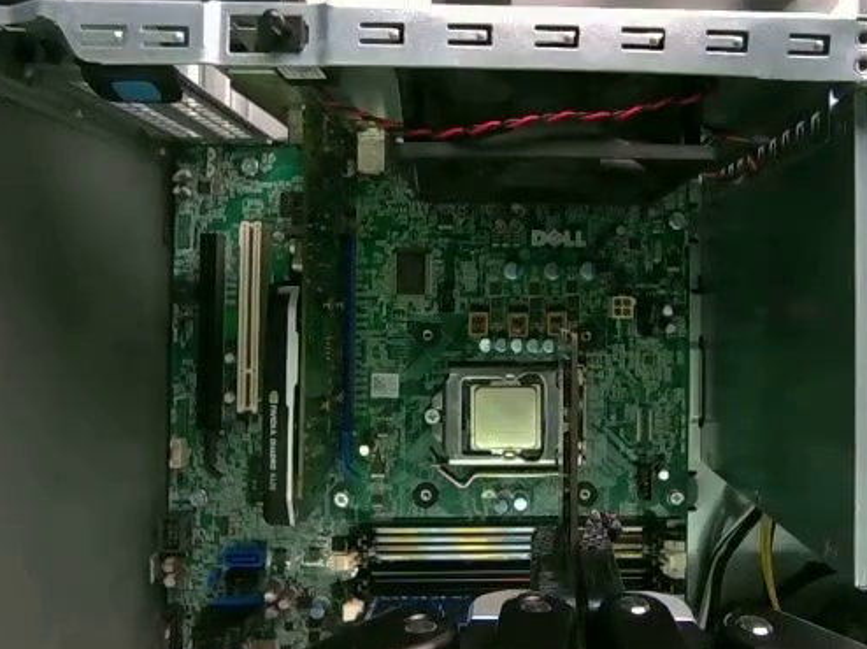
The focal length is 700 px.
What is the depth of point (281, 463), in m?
0.256
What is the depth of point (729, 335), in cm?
30.4
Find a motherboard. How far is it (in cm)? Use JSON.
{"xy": [386, 353], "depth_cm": 32.9}
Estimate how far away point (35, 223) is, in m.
0.234
